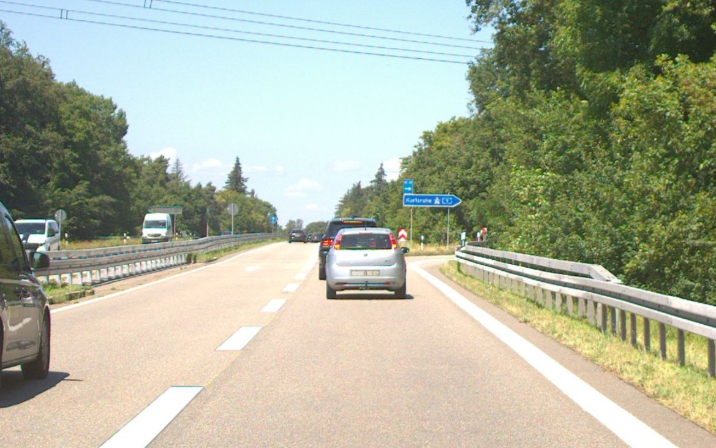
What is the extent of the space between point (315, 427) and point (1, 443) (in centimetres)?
264

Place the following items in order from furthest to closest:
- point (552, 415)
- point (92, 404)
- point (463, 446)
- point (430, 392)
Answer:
point (430, 392) > point (92, 404) > point (552, 415) > point (463, 446)

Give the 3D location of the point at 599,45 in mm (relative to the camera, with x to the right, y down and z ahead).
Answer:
(5550, -4088, 48195)

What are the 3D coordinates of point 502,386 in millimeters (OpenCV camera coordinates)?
(1478, 1648, 21391)

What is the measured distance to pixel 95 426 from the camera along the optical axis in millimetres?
16716

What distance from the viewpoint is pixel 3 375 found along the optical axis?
17.2m

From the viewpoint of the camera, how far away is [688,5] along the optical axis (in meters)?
39.7

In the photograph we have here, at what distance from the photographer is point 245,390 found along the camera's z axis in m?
20.6

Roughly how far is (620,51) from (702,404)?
30.1m

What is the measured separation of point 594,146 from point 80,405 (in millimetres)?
31020

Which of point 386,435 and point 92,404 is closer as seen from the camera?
point 386,435

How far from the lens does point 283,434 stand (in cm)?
1614

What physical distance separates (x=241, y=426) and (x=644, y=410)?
3.76m

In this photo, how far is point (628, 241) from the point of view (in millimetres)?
44064

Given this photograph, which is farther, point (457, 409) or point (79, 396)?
point (79, 396)

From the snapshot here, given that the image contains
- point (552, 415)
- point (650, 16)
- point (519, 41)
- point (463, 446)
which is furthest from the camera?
point (519, 41)

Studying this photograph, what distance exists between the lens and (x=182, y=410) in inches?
725

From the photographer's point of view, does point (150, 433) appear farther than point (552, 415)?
No

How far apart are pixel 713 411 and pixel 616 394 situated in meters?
2.26

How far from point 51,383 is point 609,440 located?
7.74 metres

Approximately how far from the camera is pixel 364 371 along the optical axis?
23664 millimetres

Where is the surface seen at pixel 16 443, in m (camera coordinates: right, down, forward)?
(-2.49, 1.59, 15.32)

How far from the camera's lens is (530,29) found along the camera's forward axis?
69726mm
